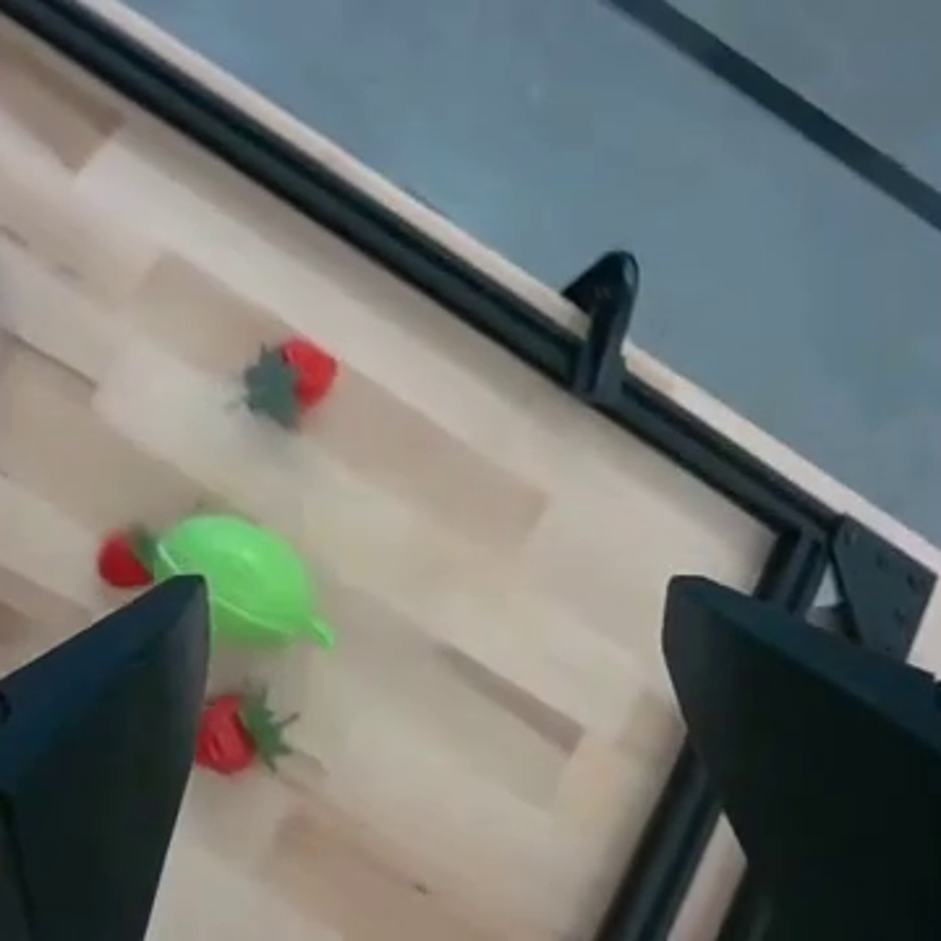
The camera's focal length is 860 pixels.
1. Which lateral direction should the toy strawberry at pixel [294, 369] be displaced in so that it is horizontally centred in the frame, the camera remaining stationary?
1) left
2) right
2
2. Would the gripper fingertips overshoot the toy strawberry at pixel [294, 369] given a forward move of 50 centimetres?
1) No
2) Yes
2
